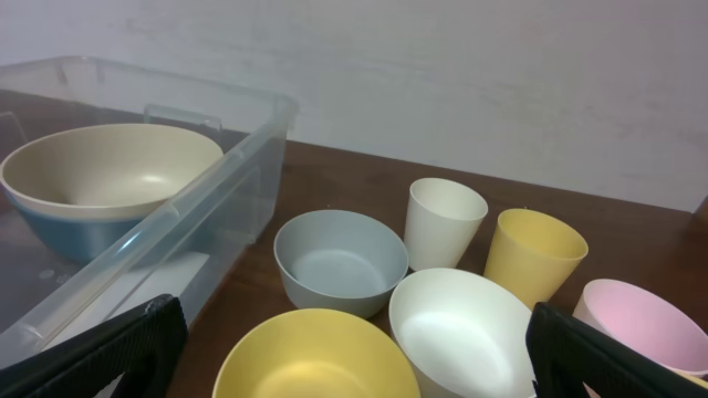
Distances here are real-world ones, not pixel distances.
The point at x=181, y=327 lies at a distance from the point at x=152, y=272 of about 4.5 inches.
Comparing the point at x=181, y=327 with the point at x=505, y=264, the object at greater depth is the point at x=505, y=264.
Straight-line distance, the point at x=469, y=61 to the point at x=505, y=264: 13.4 inches.
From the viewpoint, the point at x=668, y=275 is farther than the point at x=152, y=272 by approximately 9.8 inches.
